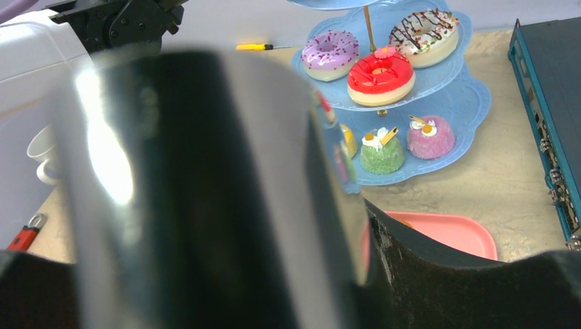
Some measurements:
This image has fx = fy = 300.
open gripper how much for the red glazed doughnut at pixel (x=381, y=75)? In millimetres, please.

65 mm.

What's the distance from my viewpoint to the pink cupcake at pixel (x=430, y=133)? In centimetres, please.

34.8 cm.

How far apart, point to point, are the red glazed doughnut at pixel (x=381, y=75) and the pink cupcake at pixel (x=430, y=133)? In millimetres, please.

106 mm.

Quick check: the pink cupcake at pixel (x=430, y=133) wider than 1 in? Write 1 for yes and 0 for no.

1

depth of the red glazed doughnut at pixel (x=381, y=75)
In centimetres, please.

29.0 cm.

